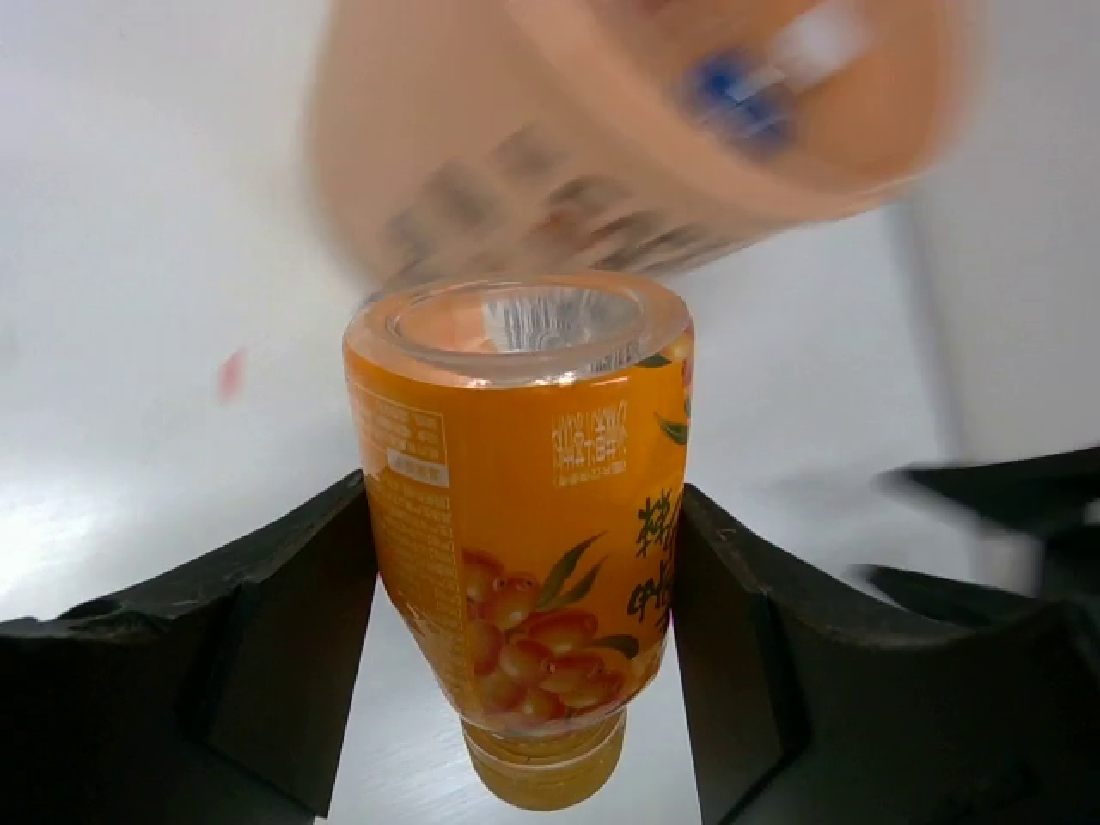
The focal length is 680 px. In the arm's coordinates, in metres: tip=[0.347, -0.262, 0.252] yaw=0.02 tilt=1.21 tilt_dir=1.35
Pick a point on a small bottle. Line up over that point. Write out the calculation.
Small bottle: pixel (521, 408)
Going straight down, the gripper lands at: (522, 494)
Gap right in the picture ≈ -0.029 m
Gap up in the picture ≈ 0.004 m
Picture right, in the arm's axes = (cos(yaw), sin(yaw)) = (cos(0.02), sin(0.02)) = (1.000, 0.020)
Picture up, in the arm's axes = (-sin(yaw), cos(yaw)) = (-0.020, 1.000)
Move = gap right · picture right + gap up · picture up = -0.029 · (1.000, 0.020) + 0.004 · (-0.020, 1.000) = (-0.029, 0.003) m
New position = tip + move = (0.347, -0.262) + (-0.029, 0.003) = (0.318, -0.259) m
Distance to move = √((-0.029)² + 0.003²) = 0.029 m
Lined up to begin with (within 0.02 m)? 0.029 ≥ 0.02, so no
